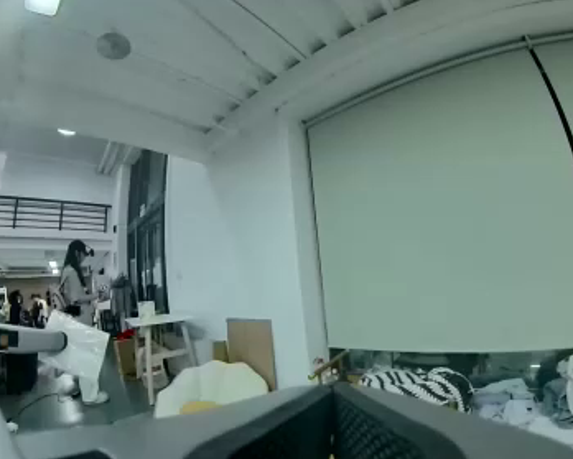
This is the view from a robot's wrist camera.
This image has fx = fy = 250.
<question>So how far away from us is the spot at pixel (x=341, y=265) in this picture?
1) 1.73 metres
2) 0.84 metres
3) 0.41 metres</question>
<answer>1</answer>
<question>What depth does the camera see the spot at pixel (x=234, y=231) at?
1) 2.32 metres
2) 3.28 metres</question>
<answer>1</answer>
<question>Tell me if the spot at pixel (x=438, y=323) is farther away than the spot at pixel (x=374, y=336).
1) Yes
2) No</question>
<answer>2</answer>
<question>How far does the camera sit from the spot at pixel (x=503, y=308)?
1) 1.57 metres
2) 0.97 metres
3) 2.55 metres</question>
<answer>2</answer>
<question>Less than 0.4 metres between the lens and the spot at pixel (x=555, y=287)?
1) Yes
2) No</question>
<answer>2</answer>
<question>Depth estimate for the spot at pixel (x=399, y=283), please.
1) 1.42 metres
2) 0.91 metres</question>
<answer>1</answer>
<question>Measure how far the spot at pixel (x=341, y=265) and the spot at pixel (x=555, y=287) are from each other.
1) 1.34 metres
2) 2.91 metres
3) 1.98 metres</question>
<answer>1</answer>
